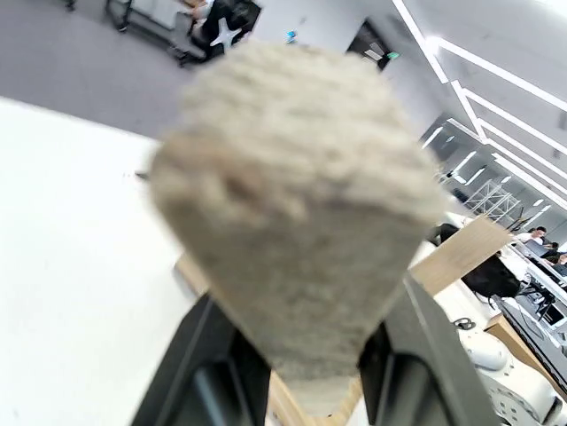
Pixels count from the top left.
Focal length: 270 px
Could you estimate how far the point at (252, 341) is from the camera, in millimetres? It's roughly 60 mm from the lens.
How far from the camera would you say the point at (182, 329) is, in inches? About 2.4 in.
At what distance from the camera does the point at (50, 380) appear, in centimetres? That's 19.5 cm.
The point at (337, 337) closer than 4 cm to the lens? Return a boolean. False
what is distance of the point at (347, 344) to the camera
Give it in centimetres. Roughly 6.1 cm from the viewpoint.
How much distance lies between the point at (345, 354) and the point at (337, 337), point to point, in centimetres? I'd say 0.7 cm.
